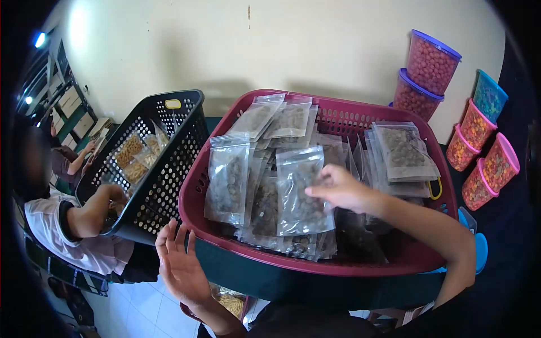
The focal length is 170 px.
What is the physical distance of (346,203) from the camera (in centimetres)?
23.1

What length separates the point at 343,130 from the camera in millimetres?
498

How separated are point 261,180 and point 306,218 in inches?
5.48

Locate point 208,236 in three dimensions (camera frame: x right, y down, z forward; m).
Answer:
(-0.104, 0.115, 0.240)

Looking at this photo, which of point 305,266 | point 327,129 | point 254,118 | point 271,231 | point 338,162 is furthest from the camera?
point 327,129

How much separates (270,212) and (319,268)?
149 mm

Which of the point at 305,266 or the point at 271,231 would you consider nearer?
the point at 305,266

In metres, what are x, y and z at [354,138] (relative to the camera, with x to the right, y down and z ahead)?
(0.247, -0.078, 0.497)

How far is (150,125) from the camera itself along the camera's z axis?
65.0cm

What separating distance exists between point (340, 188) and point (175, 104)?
660 mm

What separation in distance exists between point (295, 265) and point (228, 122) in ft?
1.124

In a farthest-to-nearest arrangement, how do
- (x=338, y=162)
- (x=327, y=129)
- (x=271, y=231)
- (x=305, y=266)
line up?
(x=327, y=129) → (x=338, y=162) → (x=271, y=231) → (x=305, y=266)

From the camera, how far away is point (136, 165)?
53.4 cm

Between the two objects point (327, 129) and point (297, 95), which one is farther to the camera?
point (327, 129)

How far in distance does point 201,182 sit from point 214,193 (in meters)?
0.049

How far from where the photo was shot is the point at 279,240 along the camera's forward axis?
0.975 feet

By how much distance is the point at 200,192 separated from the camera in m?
0.327

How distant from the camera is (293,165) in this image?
335 mm

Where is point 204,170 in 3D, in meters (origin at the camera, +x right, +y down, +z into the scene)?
(-0.147, 0.015, 0.341)

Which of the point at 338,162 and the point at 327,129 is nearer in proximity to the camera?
the point at 338,162

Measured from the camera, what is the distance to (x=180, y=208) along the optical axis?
267mm

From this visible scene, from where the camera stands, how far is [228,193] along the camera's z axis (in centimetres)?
30.1

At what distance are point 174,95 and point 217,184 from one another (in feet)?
1.635
